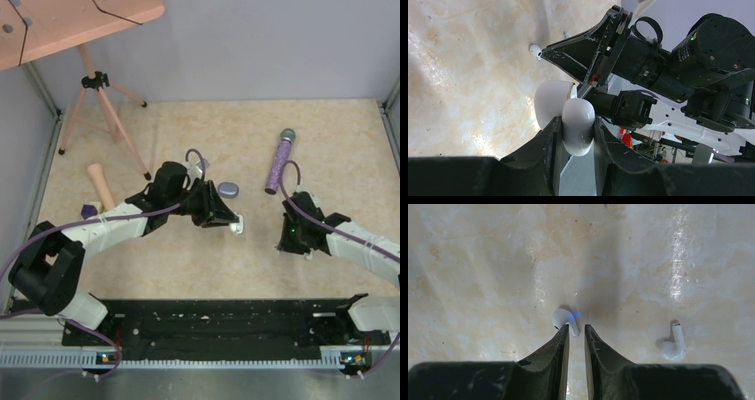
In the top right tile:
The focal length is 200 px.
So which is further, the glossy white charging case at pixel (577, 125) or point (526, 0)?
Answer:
Point (526, 0)
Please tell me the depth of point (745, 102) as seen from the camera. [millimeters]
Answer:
245 millimeters
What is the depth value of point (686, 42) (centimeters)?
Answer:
20.3 centimeters
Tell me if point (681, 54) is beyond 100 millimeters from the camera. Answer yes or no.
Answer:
Yes
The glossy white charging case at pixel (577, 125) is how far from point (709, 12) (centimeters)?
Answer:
60.2 centimeters
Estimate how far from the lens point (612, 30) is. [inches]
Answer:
9.1 inches
